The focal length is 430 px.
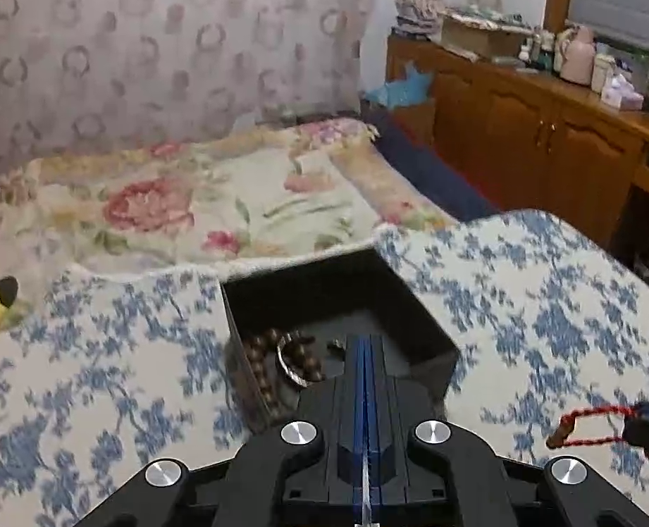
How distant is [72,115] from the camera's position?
168.9 cm

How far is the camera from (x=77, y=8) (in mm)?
1431

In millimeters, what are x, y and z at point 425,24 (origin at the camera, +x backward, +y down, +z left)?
(-1904, -1204, -493)

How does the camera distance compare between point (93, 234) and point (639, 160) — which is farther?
point (639, 160)

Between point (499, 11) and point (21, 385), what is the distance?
7.603 ft

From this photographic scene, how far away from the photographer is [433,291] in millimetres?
396

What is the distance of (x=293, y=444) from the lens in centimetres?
7.9

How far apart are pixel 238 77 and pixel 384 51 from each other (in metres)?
0.821

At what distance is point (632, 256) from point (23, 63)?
2693 millimetres

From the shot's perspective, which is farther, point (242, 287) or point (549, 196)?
point (549, 196)

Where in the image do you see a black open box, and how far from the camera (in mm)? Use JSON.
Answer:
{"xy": [435, 362], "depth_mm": 257}

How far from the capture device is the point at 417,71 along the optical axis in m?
1.930

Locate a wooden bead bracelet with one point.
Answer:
[286, 358]

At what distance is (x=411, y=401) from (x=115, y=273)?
0.865 metres

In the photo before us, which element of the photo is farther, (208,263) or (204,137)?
(204,137)

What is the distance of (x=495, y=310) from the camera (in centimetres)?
37.3

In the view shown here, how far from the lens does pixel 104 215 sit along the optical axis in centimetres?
102.2

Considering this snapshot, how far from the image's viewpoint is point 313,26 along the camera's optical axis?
6.266 feet

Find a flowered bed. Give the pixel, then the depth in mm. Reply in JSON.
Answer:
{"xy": [223, 211], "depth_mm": 1050}

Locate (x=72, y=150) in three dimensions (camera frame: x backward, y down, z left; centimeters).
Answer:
(-177.7, -51.6, 122.2)

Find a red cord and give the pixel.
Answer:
(590, 425)
